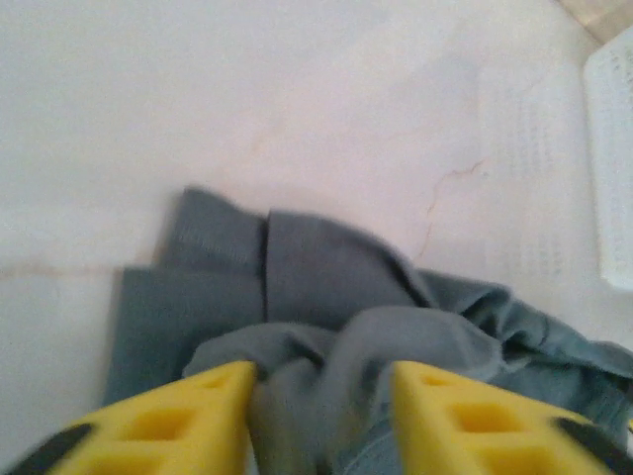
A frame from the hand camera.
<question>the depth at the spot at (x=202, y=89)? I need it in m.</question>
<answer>0.159 m.</answer>
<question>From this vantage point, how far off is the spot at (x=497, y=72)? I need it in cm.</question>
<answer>32.5 cm.</answer>
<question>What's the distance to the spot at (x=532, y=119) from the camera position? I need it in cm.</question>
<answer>36.1 cm.</answer>
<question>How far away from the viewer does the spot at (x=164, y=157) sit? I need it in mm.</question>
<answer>146 mm.</answer>
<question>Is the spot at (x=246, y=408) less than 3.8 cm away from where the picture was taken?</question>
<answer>No.</answer>
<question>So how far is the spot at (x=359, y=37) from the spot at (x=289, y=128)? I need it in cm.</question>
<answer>8.2 cm.</answer>
